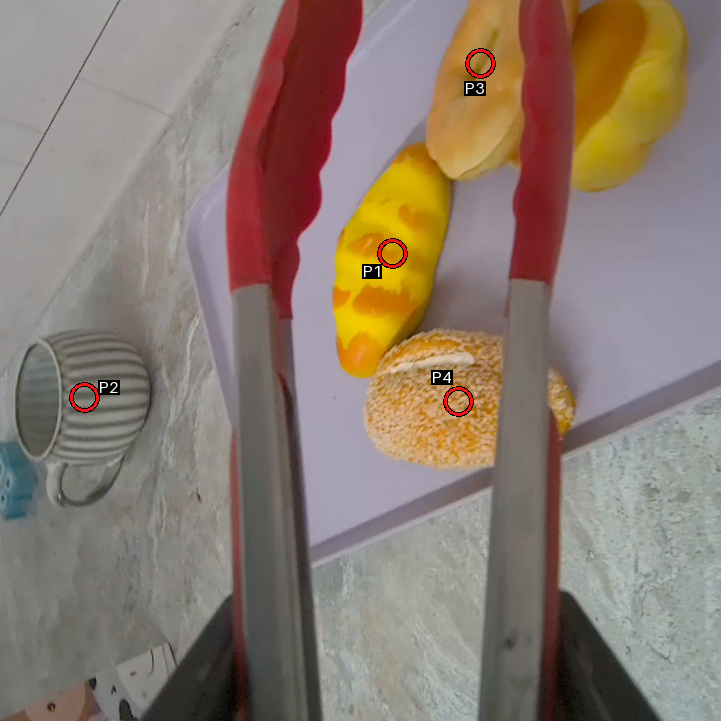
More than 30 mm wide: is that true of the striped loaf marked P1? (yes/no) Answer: Yes
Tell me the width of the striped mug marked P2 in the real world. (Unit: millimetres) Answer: About 111 mm
